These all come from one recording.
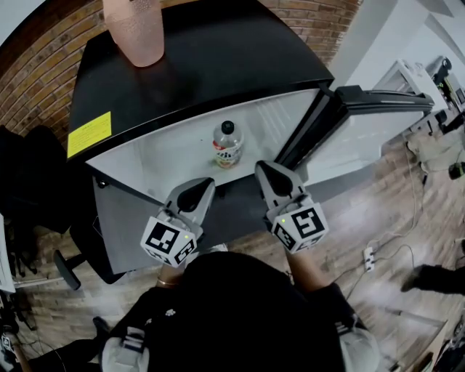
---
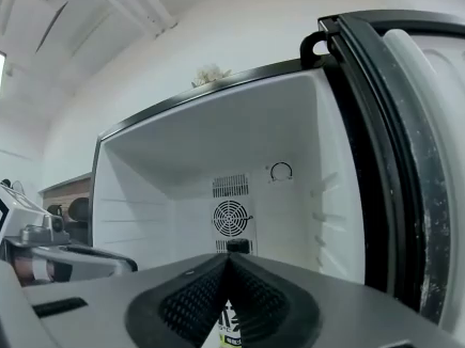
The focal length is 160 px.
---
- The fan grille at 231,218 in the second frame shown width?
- The breadth of the fan grille at 231,218 in the second frame shown is about 8.2 cm.
